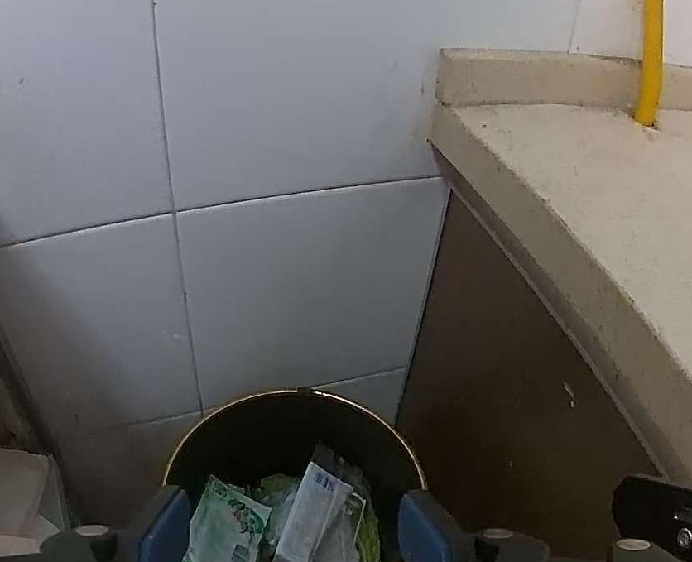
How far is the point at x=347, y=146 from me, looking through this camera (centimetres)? 49.5
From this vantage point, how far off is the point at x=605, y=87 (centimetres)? 50.7
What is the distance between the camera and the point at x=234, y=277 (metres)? 0.540
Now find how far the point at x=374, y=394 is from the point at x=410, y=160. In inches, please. 11.8
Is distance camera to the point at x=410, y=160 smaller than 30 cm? No
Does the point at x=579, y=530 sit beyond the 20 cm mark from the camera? Yes
